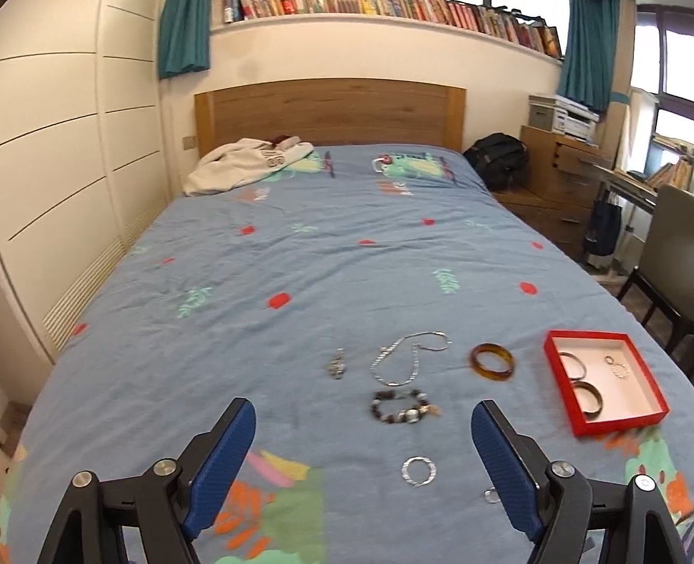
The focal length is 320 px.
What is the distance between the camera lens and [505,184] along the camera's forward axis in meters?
1.639

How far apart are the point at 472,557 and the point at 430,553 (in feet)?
0.158

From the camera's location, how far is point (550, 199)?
160.7 cm

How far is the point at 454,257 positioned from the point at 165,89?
190.5cm

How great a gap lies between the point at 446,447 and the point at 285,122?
1.754 metres

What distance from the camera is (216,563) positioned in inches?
8.69

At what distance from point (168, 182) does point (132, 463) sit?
73.90 inches

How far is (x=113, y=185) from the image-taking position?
3.696ft

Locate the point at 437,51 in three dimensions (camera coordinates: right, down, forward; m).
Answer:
(0.504, -1.387, 1.471)

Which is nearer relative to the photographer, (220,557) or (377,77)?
(220,557)

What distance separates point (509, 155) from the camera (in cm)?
157.4

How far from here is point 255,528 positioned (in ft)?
0.861

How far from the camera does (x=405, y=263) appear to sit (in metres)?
0.723

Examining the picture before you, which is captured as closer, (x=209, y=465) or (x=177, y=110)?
(x=209, y=465)

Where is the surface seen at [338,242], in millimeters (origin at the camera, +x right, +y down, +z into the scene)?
(-22, -102, 815)

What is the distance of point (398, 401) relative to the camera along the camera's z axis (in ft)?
1.336

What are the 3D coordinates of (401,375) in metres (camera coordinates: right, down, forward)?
(0.079, 0.135, 0.445)

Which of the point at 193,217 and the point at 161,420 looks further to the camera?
the point at 193,217

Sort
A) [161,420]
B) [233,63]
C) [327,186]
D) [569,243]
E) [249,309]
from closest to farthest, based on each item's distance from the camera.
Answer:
[161,420] → [249,309] → [327,186] → [233,63] → [569,243]

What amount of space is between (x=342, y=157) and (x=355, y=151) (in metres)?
0.094

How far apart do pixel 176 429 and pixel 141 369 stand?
0.154 m

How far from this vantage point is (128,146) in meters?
1.220

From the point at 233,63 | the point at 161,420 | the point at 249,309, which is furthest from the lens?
the point at 233,63
